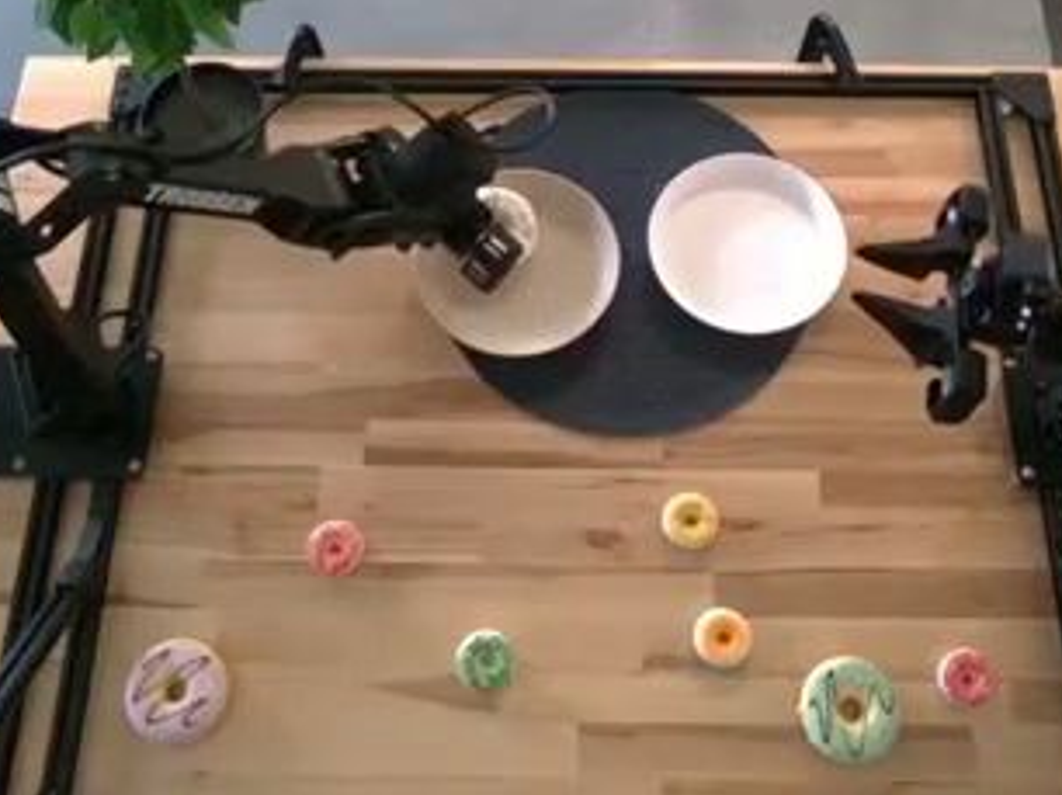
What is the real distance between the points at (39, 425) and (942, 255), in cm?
75.4
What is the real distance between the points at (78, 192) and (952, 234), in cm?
63.4
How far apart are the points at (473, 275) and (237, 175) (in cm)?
26.5
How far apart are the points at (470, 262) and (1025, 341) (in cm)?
46.6
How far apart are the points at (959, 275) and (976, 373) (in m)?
0.105
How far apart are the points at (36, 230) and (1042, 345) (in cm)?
72.3
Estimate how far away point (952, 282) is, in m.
0.870
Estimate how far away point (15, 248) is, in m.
0.699
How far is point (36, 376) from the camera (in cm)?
88.5
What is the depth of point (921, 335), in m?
0.858
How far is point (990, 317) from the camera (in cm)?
82.8
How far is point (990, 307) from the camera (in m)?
0.831
